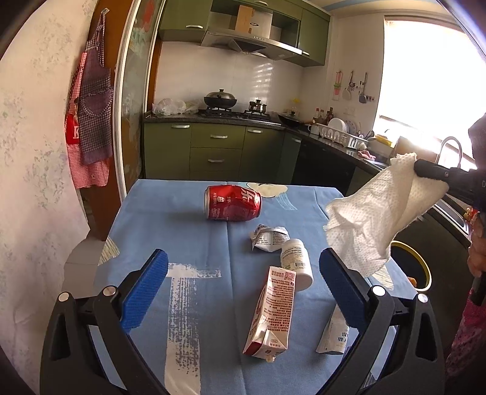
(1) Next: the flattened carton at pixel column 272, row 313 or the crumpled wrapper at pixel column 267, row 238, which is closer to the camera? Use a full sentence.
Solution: Between the flattened carton at pixel column 272, row 313 and the crumpled wrapper at pixel column 267, row 238, the one more in the foreground is the flattened carton.
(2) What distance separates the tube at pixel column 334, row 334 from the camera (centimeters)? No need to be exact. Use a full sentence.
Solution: Looking through the camera, the tube at pixel column 334, row 334 is about 17 centimeters away.
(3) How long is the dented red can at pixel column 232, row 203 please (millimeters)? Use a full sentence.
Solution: Physically, the dented red can at pixel column 232, row 203 is about 112 millimeters in length.
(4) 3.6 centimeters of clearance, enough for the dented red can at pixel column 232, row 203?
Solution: no
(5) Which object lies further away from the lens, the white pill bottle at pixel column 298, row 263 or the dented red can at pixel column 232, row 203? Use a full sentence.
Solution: Of the white pill bottle at pixel column 298, row 263 and the dented red can at pixel column 232, row 203, the more remote from the camera is the dented red can.
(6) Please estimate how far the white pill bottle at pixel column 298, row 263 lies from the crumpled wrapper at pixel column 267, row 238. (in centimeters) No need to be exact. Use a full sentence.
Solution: The actual distance between the white pill bottle at pixel column 298, row 263 and the crumpled wrapper at pixel column 267, row 238 is close to 9 centimeters.
